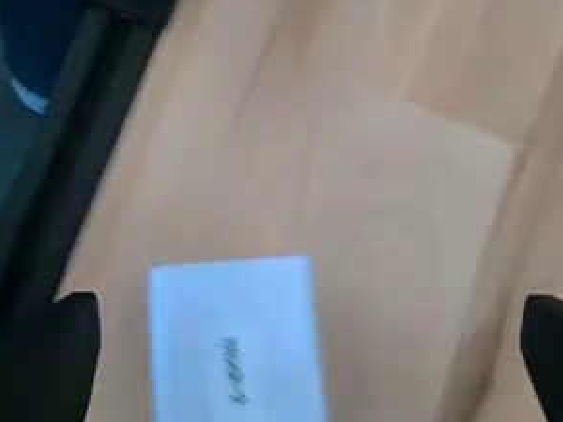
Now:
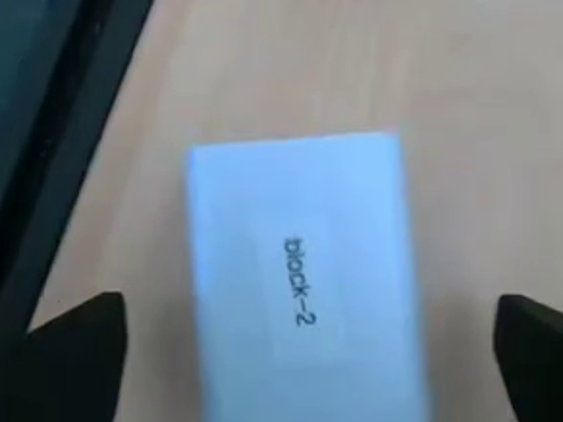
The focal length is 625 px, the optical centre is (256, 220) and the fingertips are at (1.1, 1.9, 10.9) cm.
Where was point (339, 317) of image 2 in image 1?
[264, 399]
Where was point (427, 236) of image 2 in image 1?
[333, 327]
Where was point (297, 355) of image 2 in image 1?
out of view
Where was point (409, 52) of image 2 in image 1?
[324, 177]
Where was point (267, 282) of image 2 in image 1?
[208, 369]
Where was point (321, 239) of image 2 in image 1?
[252, 340]
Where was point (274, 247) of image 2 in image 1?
[215, 344]
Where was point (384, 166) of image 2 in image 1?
[300, 284]
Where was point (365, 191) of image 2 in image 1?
[285, 303]
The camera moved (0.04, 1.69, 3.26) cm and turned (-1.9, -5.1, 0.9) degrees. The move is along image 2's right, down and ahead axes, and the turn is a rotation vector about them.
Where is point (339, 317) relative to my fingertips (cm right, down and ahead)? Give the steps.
Same point in image 1: (264, 399)
Lens distortion: small
Without the rotation = (264, 399) rotated by (1.9, 5.1, -0.9) degrees = (322, 377)
Disparity in y = 377 − 317 = 60 px
Pixels from centre = 377 − 220 = 157 px
Depth = (focal length × move down − pixels from centre × move ahead) / disparity = (625 × 1.69 − 157 × 3.26) / 60 = (1056.25 − 511.82) / 60 = 544.43 / 60 = 9.1 cm
Right of the camera = (x − centre x) × depth / focal length = (339 − 256) × 9.1 / 625 = 1.2 cm
Down from the camera = (y − centre y) × depth / focal length = (317 − 220) × 9.1 / 625 = 1.4 cm
Offset = (right, down, depth) − fingertips = (1.2, 1.4, 9.1) − (1.1, 1.9, 10.9) = (0.1, -0.5, -1.8) cm
Between the fingers? maybe
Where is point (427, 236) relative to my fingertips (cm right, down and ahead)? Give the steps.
Same point in image 1: (333, 327)
Lens distortion: small
Without the rotation = (333, 327) rotated by (1.9, 5.1, -0.9) degrees = (391, 306)
Disparity in y = 306 − 236 = 70 px
Pixels from centre = 306 − 220 = 86 px
Depth = (focal length × move down − pixels from centre × move ahead) / disparity = (625 × 1.69 − 86 × 3.26) / 70 = (1056.25 − 280.36) / 70 = 775.89 / 70 = 11.1 cm
Right of the camera = (x − centre x) × depth / focal length = (427 − 256) × 11.1 / 625 = 3.0 cm
Down from the camera = (y − centre y) × depth / focal length = (236 − 220) × 11.1 / 625 = 0.3 cm
Offset = (right, down, depth) − fingertips = (3.0, 0.3, 11.1) − (1.1, 1.9, 10.9) = (1.9, -1.6, 0.2) cm
Between the fingers? maybe
